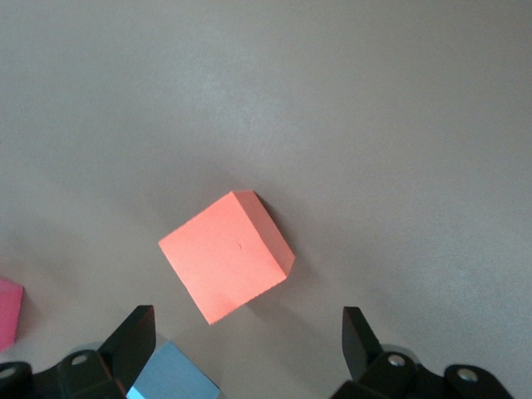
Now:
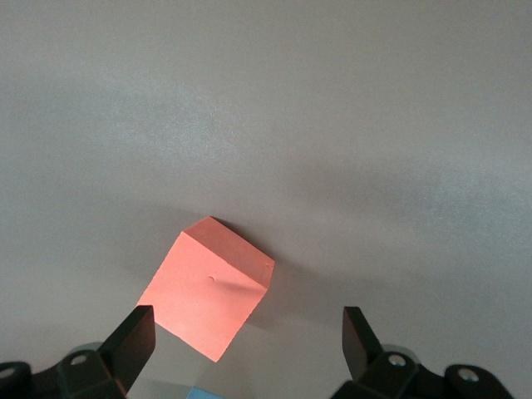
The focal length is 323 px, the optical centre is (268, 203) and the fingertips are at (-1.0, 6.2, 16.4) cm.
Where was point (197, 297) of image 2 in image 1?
[219, 256]
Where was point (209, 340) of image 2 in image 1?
[211, 301]
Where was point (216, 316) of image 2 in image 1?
[229, 281]
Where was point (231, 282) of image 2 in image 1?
[256, 256]
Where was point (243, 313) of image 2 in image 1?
[254, 290]
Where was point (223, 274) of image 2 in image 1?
[252, 246]
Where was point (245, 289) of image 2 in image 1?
[266, 269]
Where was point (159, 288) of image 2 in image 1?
[187, 235]
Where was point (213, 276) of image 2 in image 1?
[241, 244]
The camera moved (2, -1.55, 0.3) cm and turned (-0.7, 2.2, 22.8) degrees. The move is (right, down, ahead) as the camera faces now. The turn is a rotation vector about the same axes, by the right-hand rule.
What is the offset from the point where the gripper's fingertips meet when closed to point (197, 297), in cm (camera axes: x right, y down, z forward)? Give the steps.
In image 1: (219, 256)
Lens distortion: small
With the camera's turn undone = (219, 256) rotated by (0.7, -2.2, -22.8) degrees = (230, 270)
Disparity in x = 230 − 197 = 33 px
Pixels from centre = 230 − 268 = -38 px
Depth = (focal length × move right − pixels from centre × move ahead) / disparity = (323 × 2 − (-38) × 0.3) / 33 = (646 − (-11.4)) / 33 = 657.4 / 33 = 19.9 cm
Right of the camera = (x − centre x) × depth / focal length = (197 − 268) × 19.9 / 323 = -4.4 cm
Down from the camera = (y − centre y) × depth / focal length = (297 − 203) × 19.9 / 323 = 5.8 cm
From the fingertips = (right, down, depth) − fingertips = (-4.4, 5.8, 19.9) − (-1.0, 6.2, 16.4) = (-3.4, -0.4, 3.5) cm
Between the fingers? no
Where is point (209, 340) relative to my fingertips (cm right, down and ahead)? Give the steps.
In image 1: (211, 301)
Lens distortion: small
With the camera's turn undone = (211, 301) rotated by (0.7, -2.2, -22.8) degrees = (241, 314)
Disparity in x = 241 − 209 = 32 px
Pixels from centre = 241 − 268 = -27 px
Depth = (focal length × move right − pixels from centre × move ahead) / disparity = (323 × 2 − (-27) × 0.3) / 32 = (646 − (-8.1)) / 32 = 654.1 / 32 = 20.4 cm
Right of the camera = (x − centre x) × depth / focal length = (209 − 268) × 20.4 / 323 = -3.7 cm
Down from the camera = (y − centre y) × depth / focal length = (340 − 203) × 20.4 / 323 = 8.7 cm
From the fingertips = (right, down, depth) − fingertips = (-3.7, 8.7, 20.4) − (-1.0, 6.2, 16.4) = (-2.7, 2.5, 4.0) cm
Between the fingers? no
